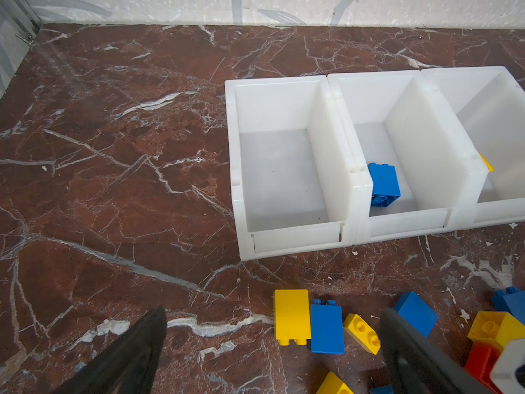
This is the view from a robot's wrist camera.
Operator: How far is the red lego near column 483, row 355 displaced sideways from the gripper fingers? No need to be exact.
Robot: right 0.20 m
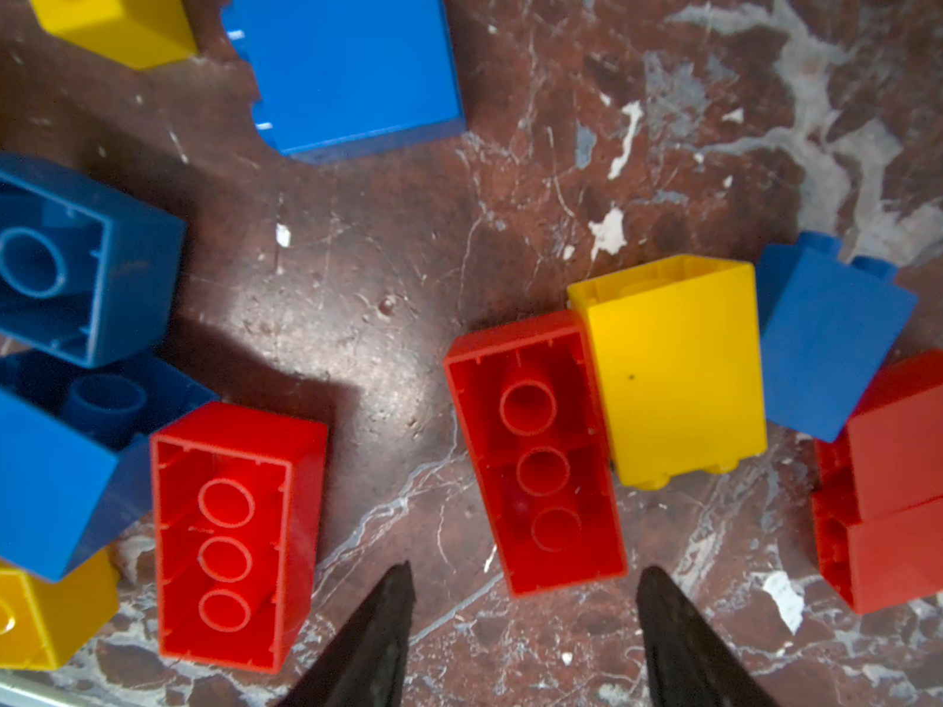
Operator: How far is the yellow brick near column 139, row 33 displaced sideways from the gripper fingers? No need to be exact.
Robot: left 0.08 m
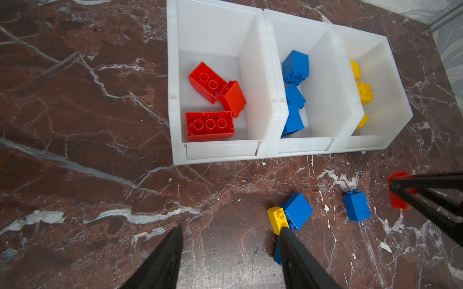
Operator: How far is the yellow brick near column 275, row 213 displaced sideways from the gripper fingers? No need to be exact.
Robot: right 0.06 m
